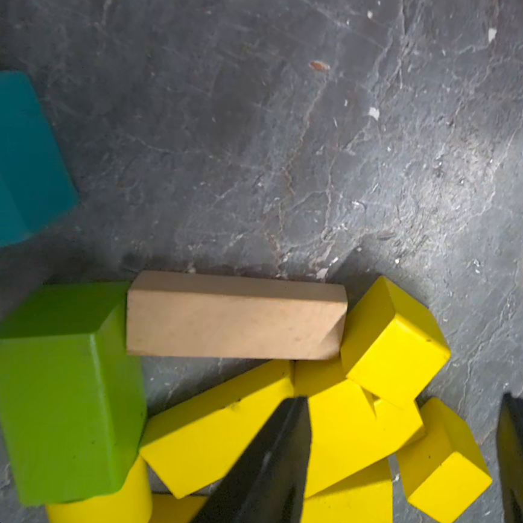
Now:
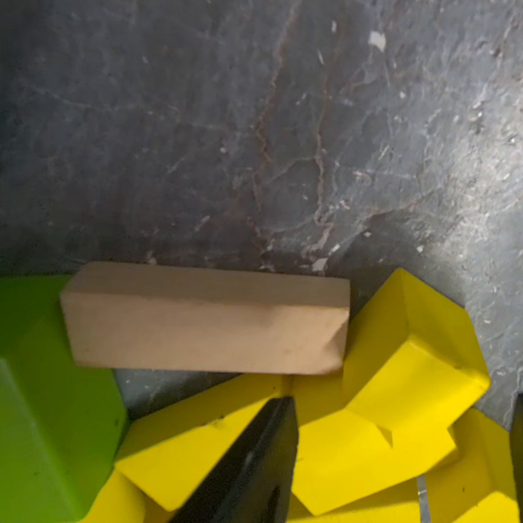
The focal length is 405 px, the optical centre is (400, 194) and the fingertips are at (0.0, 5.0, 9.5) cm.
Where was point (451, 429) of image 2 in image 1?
[419, 405]
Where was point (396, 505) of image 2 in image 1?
[373, 485]
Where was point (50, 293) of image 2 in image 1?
[119, 290]
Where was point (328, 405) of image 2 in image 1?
[328, 382]
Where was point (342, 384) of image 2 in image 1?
[340, 365]
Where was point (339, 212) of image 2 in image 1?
[339, 231]
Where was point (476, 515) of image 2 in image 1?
[440, 474]
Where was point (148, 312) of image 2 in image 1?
[195, 306]
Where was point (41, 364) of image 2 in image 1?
[108, 347]
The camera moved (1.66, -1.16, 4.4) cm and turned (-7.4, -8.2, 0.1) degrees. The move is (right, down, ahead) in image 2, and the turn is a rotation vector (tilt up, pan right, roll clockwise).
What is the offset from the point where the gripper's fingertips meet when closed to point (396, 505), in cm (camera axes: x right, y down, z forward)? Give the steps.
Match in image 1: (373, 485)
Lens distortion: small
Without the rotation = (373, 485) rotated by (7.4, 8.2, -0.1) degrees = (431, 412)
Parallax in y = 412 − 505 = -93 px
Pixels from centre = 412 − 194 = 218 px
Depth = (focal length × move down − pixels from centre × move ahead) ÷ parallax = (405 × (-1.16) − 218 × 4.4) ÷ (-93) = (-469.8 − 959.2) ÷ (-93) = -1429 ÷ (-93) = 15.4 cm
Right of the camera ≈ -0.2 cm
Down from the camera ≈ 11.1 cm
Offset = (right, down, depth) − fingertips = (-0.2, 11.1, 15.4) − (0.0, 5.0, 9.5) = (-0.2, 6.1, 5.9) cm
Would closing now pinch that exact spot? no
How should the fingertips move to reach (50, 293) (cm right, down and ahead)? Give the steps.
Match in image 1: (119, 290)
Lens distortion: small
Without the rotation = (119, 290) rotated by (7.4, 8.2, -0.1) degrees = (202, 231)
Parallax in x = 202 − 50 = 152 px
Pixels from centre = 202 − 400 = -198 px
Depth = (focal length × move right − pixels from centre × move ahead) ÷ parallax = (405 × 1.66 − (-198) × 4.4) ÷ 152 = (672.3 − (-871.2)) ÷ 152 = 1543.5 ÷ 152 = 10.2 cm
Right of the camera ≈ -8.9 cm
Down from the camera ≈ 2.3 cm
Offset = (right, down, depth) − fingertips = (-8.9, 2.3, 10.2) − (0.0, 5.0, 9.5) = (-8.9, -2.7, 0.7) cm
Would closing now pinch that exact spot? no
